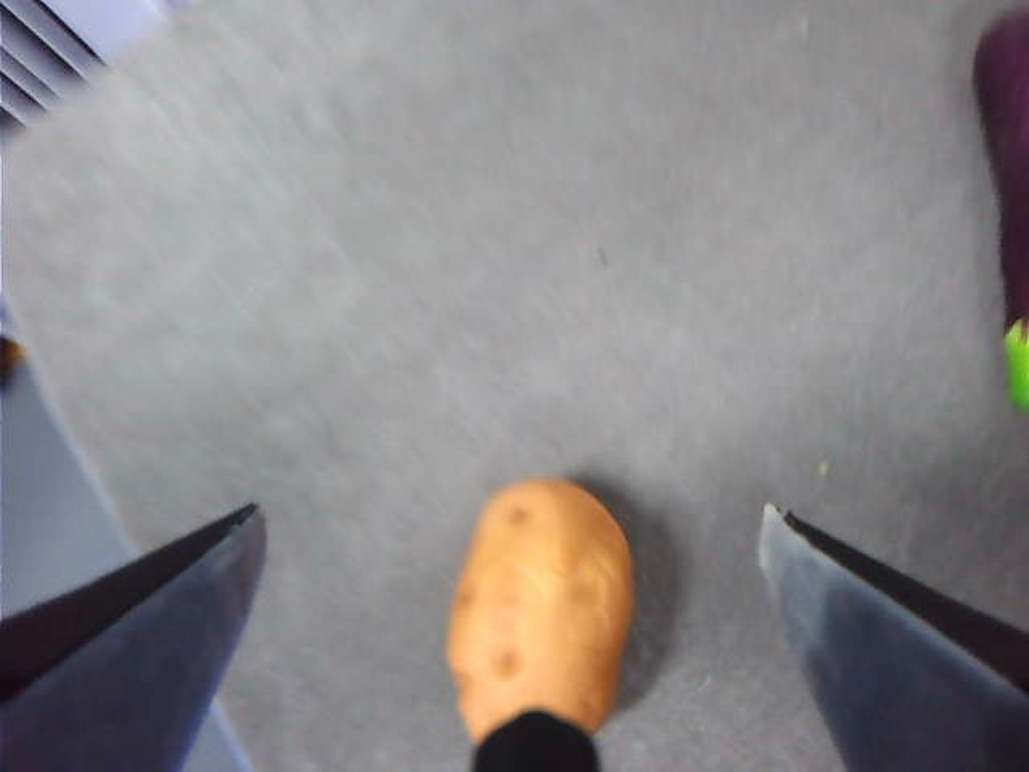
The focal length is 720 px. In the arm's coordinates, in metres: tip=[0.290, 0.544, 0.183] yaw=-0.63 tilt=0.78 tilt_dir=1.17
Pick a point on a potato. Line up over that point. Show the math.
Potato: pixel (542, 608)
Spot straight below the gripper: (592, 588)
Gap right in the image ≈ -0.015 m
Gap up in the image ≈ -0.007 m
Image right, in the arm's axes = (cos(yaw), sin(yaw)) = (cos(-0.63), sin(-0.63)) = (0.808, -0.589)
Image up, in the arm's axes = (-sin(yaw), cos(yaw)) = (0.589, 0.808)
Move = gap right · image right + gap up · image up = -0.015 · (0.808, -0.589) + (-0.007) · (0.589, 0.808) = (-0.016, 0.003) m
Target = tip + move = (0.290, 0.544) + (-0.016, 0.003) = (0.274, 0.547) m
Distance to move = √((-0.016)² + 0.003²) = 0.016 m
Lined up before moving (within 0.02 m)? 0.016 < 0.02, so yes
